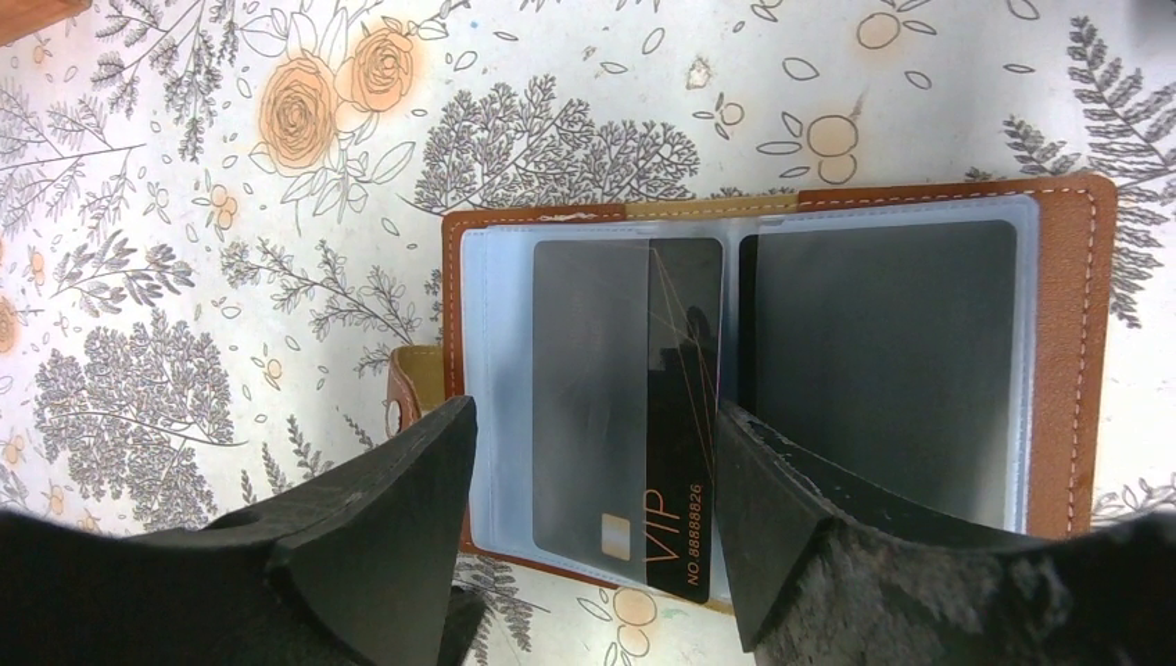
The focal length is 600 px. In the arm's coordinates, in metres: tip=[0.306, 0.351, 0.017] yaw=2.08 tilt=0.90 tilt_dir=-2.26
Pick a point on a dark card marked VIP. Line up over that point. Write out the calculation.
Dark card marked VIP: pixel (682, 416)
Where the gripper would land: (595, 411)
Gap right in the image ≈ 0.023 m
Gap up in the image ≈ 0.001 m
Image right, in the arm's axes = (cos(yaw), sin(yaw)) = (cos(2.08), sin(2.08)) = (-0.487, 0.873)
Image up, in the arm's axes = (-sin(yaw), cos(yaw)) = (-0.873, -0.487)
Move = gap right * image right + gap up * image up = 0.023 * (-0.487, 0.873) + 0.001 * (-0.873, -0.487) = (-0.012, 0.020) m
Goal = tip + move = (0.306, 0.351) + (-0.012, 0.020) = (0.294, 0.371) m
Distance to move = sqrt((-0.012)^2 + 0.020^2) = 0.023 m
Lined up already (within 0.02 m)? 0.023 >= 0.02, so no
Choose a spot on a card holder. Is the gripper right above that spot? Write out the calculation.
Card holder: pixel (1068, 347)
Where the gripper would land: (595, 411)
Gap right in the image ≈ 0.096 m
Gap up in the image ≈ 0.018 m
Image right, in the arm's axes = (cos(yaw), sin(yaw)) = (cos(2.08), sin(2.08)) = (-0.487, 0.873)
Image up, in the arm's axes = (-sin(yaw), cos(yaw)) = (-0.873, -0.487)
Move = gap right * image right + gap up * image up = 0.096 * (-0.487, 0.873) + 0.018 * (-0.873, -0.487) = (-0.062, 0.075) m
Goal = tip + move = (0.306, 0.351) + (-0.062, 0.075) = (0.244, 0.426) m
Distance to move = sqrt((-0.062)^2 + 0.075^2) = 0.097 m
Lined up (within 0.02 m)? 0.097 >= 0.02, so no
